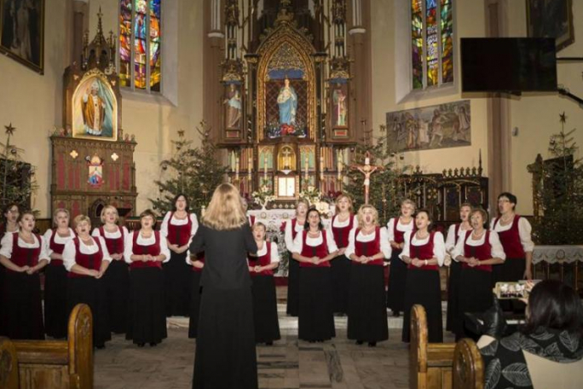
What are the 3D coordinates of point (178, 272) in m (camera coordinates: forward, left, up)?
(7.60, 1.60, -1.11)

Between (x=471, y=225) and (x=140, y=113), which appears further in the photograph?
(x=140, y=113)

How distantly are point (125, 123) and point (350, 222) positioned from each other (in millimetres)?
11204

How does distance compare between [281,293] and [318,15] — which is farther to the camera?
[318,15]

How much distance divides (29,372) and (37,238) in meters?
3.10

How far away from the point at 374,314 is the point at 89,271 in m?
3.26

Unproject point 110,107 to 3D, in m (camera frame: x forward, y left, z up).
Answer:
(14.62, 4.93, 2.35)

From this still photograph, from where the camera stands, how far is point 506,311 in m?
4.26

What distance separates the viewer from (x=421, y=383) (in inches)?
123

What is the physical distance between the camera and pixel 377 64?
58.6 feet

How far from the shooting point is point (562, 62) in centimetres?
1160

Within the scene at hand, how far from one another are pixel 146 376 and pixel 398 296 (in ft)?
12.7

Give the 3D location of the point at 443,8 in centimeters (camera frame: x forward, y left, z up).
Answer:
(1669, -463, 564)

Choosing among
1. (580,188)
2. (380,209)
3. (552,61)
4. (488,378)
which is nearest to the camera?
(488,378)

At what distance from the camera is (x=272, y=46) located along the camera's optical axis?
698 inches

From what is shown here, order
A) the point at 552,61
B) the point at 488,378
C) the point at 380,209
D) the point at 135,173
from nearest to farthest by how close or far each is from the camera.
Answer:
1. the point at 488,378
2. the point at 552,61
3. the point at 380,209
4. the point at 135,173

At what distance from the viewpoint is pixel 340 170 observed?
16.5 m

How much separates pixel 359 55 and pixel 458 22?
131 inches

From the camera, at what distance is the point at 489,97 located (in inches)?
590

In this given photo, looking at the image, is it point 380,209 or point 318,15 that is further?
point 318,15

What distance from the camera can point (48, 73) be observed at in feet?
45.6

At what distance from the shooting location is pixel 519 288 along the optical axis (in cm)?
437

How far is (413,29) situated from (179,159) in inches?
338
